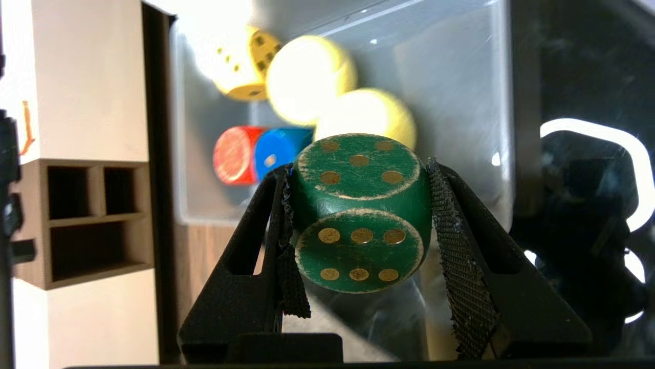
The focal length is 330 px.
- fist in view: No
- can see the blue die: Yes
